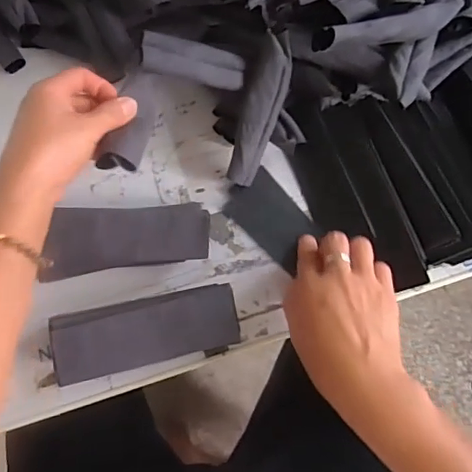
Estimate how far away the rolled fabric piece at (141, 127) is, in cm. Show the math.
Edge pixels: (145, 72), (109, 169)
Real size ≈ 8.4 cm
Apparent size = √((145 − 109)² + (169 − 72)²) = 103 px
Focal length ≈ 520 px
Depth = focal length × real size ÷ apparent size = 520 × 8.4 ÷ 103 = 42.4 cm
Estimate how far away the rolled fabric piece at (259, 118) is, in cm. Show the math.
Edge pixels: (283, 36), (233, 184)
Real size ≈ 14.5 cm
Apparent size = √((283 − 233)² + (184 − 36)²) = 156 px
Depth = focal length × real size ÷ apparent size = 520 × 14.5 ÷ 156 = 48.3 cm
